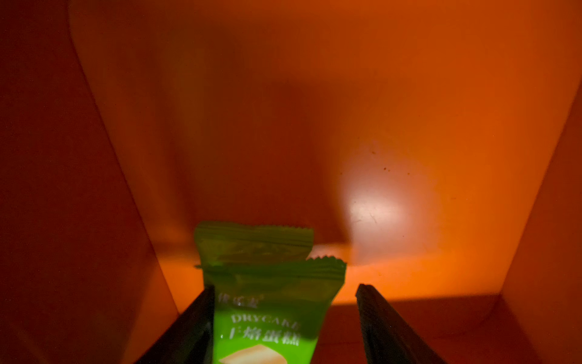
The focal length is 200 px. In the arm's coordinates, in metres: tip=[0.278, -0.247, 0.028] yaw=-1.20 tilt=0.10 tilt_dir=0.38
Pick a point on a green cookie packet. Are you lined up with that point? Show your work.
Green cookie packet: pixel (277, 317)
Where the gripper would land: (289, 296)
Offset right in the picture ≈ -0.004 m
Offset up in the picture ≈ 0.009 m (measured parallel to the ground, though from here the point appears below the landing spot)
Picture right, in the arm's axes = (cos(yaw), sin(yaw)) = (cos(-1.20), sin(-1.20)) = (0.362, -0.932)
Picture up, in the arm's axes = (-sin(yaw), cos(yaw)) = (0.932, 0.362)
Move = offset right × picture right + offset up × picture up = -0.004 × (0.362, -0.932) + 0.009 × (0.932, 0.362) = (0.007, 0.007) m
Target = tip + move = (0.278, -0.247) + (0.007, 0.007) = (0.285, -0.240) m
Distance to move = √(0.007² + 0.007²) = 0.010 m
Lined up (within 0.02 m)? 0.010 < 0.02, so yes
